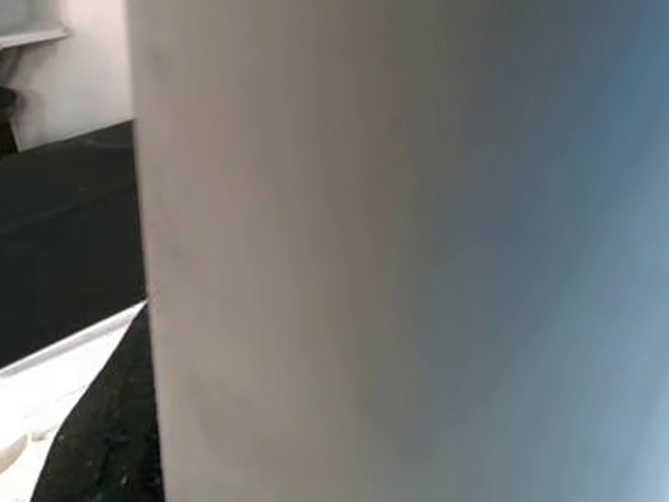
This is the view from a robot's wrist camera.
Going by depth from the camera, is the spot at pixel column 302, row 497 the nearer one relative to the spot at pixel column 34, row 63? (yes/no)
Yes.
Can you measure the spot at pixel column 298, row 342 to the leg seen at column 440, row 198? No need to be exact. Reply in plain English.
Straight-line distance, the spot at pixel column 298, row 342 to the leg seen at column 440, row 198: 17 mm.
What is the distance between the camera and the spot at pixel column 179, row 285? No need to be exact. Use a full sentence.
The camera is separated from the spot at pixel column 179, row 285 by 59 mm.
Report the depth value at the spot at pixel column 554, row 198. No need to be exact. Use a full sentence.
The spot at pixel column 554, row 198 lies at roughly 49 mm from the camera.
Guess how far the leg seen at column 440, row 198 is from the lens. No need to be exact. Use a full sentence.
The image puts the leg seen at column 440, row 198 at a depth of 49 mm.
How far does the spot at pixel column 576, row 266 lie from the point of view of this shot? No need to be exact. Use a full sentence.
The z-distance from the camera to the spot at pixel column 576, row 266 is 51 mm.
